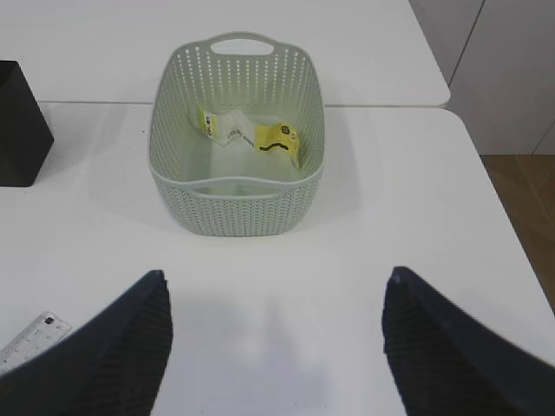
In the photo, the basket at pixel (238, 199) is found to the left of the gripper.
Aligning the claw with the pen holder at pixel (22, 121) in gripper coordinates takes 24 cm to the left and 4 cm down.
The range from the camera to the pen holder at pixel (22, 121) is 42 cm.
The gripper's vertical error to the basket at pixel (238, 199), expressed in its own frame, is 8 cm down.
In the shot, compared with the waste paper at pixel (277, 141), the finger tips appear lower.
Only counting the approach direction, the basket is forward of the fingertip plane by 21 cm.
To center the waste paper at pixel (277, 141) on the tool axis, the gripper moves 1 cm to the right and 7 cm down.
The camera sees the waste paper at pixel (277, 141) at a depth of 48 cm.
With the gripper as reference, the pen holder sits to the left.
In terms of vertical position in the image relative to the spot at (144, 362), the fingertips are further up.
